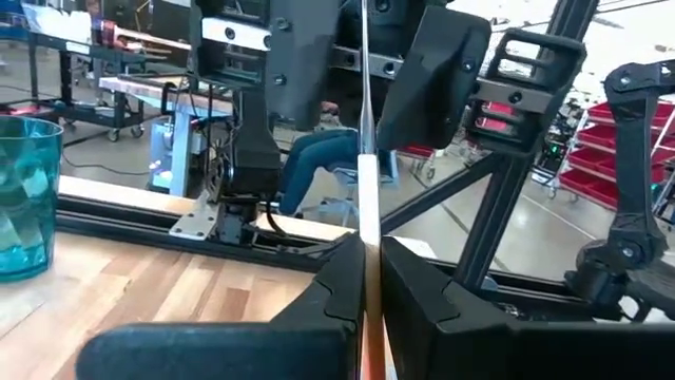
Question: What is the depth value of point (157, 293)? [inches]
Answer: 15.2 in

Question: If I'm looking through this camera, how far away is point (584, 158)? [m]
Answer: 3.649 m

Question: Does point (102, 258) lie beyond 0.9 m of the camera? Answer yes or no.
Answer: no

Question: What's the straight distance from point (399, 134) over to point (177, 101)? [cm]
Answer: 219.0 cm

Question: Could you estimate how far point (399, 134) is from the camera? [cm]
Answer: 15.7 cm

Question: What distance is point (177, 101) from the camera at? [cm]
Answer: 203.5 cm

